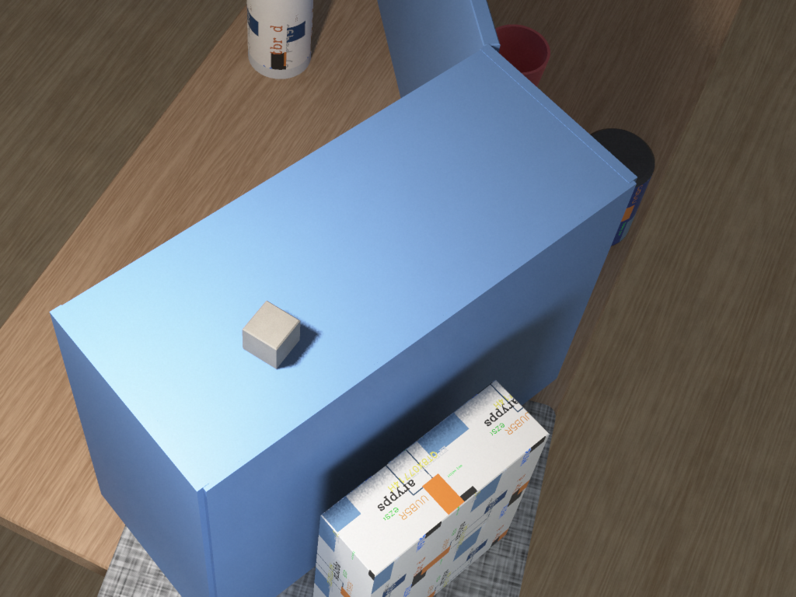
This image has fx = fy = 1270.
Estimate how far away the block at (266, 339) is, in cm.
84.7
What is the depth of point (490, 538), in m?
1.091
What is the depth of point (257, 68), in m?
1.385
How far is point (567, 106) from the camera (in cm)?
140.3
